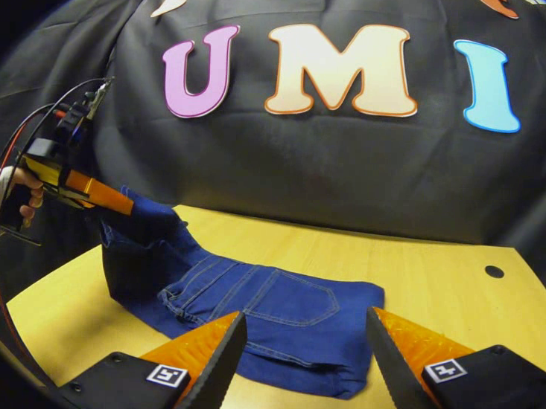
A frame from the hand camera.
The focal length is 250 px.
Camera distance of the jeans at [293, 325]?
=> 28.9 centimetres.
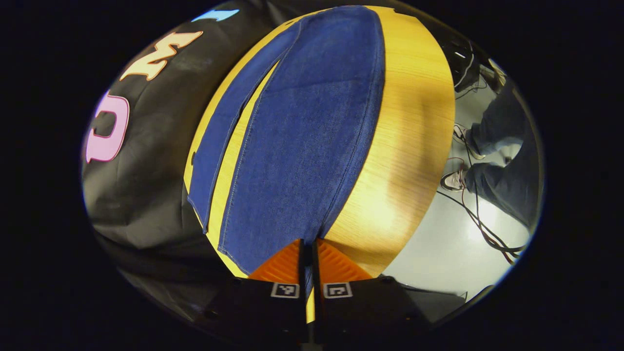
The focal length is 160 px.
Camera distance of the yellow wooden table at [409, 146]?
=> 10.4 centimetres.
